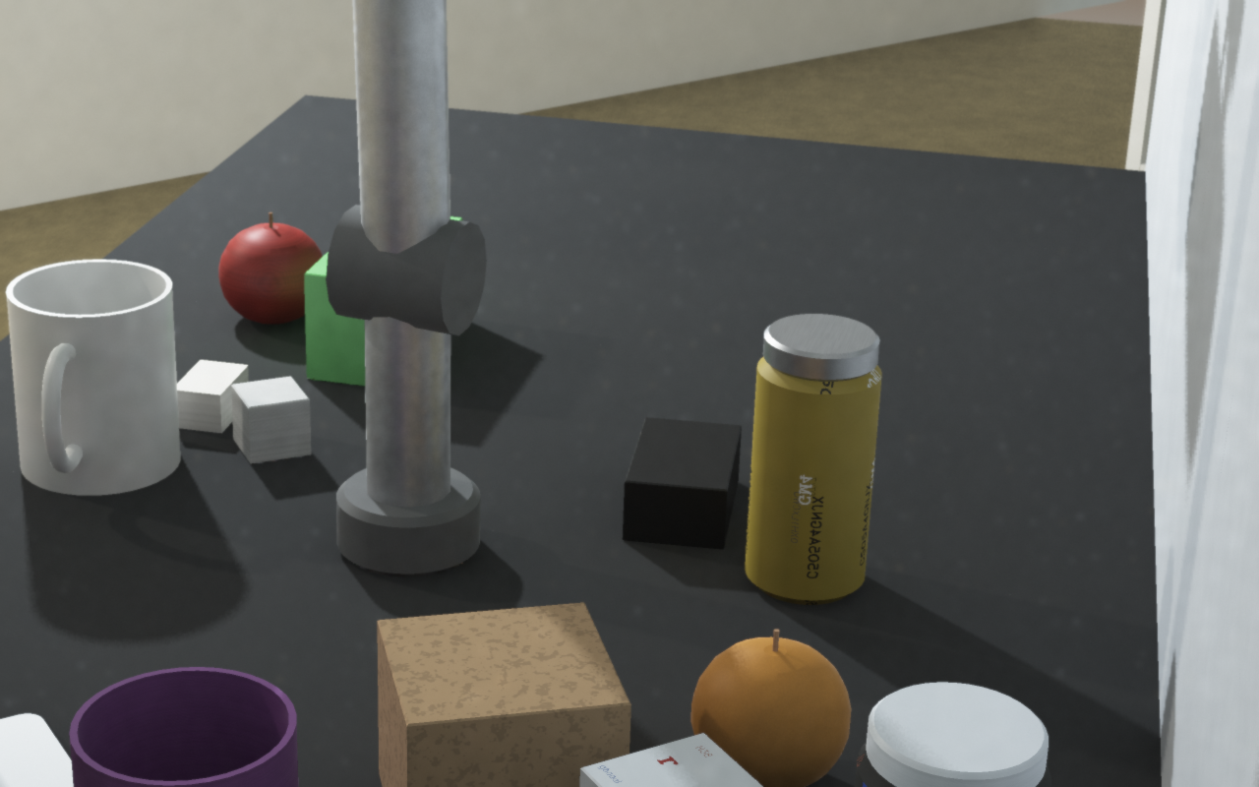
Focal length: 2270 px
<question>distance camera the jar at (812, 458)
Use feet. Number only.</question>
<answer>4</answer>
<question>How much more depth does the cube at (270, 420) have than the point at (510, 642)? Use feet. Number only.</question>
<answer>1</answer>
<question>i need the depth for the point at (745, 466)
Use feet. Number only.</question>
<answer>4</answer>
<question>Is the box at (497, 698) or the block at (209, 395) the nearer one?</question>
<answer>box</answer>
<question>So how far away from us is the point at (100, 424) in this picture? Use feet. Number only.</question>
<answer>4</answer>
